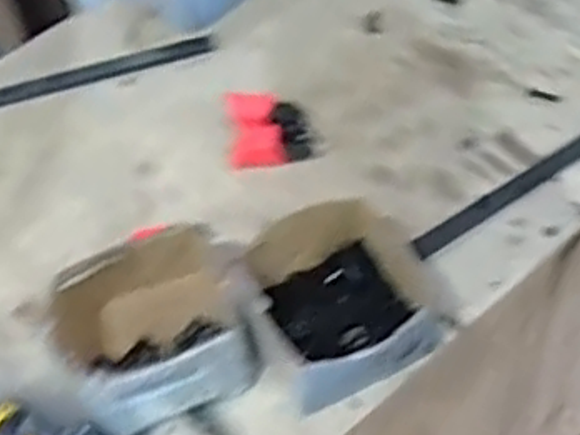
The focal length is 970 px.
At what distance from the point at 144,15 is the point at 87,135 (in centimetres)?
19.1

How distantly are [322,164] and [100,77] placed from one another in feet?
0.96

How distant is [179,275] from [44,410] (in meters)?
0.17

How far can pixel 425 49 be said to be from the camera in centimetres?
111.0

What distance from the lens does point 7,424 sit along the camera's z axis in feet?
2.76

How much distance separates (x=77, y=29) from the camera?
117.2 cm

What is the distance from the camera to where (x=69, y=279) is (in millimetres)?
848

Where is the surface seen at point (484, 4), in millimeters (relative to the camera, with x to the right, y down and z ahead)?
(233, -253, 1165)

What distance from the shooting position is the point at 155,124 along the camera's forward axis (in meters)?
1.08

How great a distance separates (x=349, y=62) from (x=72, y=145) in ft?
1.04

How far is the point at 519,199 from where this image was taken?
0.93 m

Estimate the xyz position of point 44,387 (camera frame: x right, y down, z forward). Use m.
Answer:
(-0.217, 0.152, 0.865)

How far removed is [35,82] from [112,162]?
0.15 meters

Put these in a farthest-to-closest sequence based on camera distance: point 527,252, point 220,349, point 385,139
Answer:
1. point 385,139
2. point 527,252
3. point 220,349

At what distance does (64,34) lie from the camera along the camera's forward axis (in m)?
1.16

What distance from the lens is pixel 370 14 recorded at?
1.17 m

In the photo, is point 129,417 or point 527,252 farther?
point 527,252

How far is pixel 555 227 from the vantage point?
922 mm

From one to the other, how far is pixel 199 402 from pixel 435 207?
313 millimetres

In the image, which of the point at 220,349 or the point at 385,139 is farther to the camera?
the point at 385,139

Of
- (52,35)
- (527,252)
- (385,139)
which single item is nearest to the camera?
(527,252)

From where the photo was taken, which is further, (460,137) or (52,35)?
(52,35)

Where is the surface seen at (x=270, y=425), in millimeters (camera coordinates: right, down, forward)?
(-17, 182, 836)
